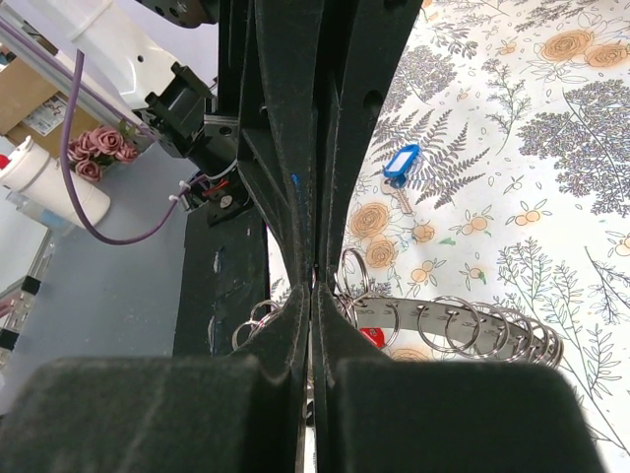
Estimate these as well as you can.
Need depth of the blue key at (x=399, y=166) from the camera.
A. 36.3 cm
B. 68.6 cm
A

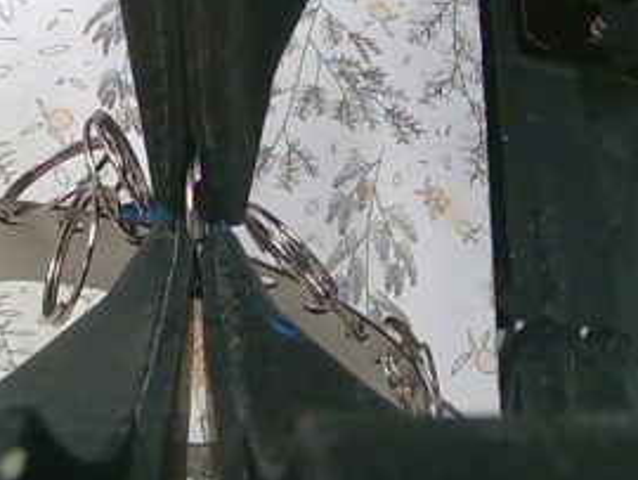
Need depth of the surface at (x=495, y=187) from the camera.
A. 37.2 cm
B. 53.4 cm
A

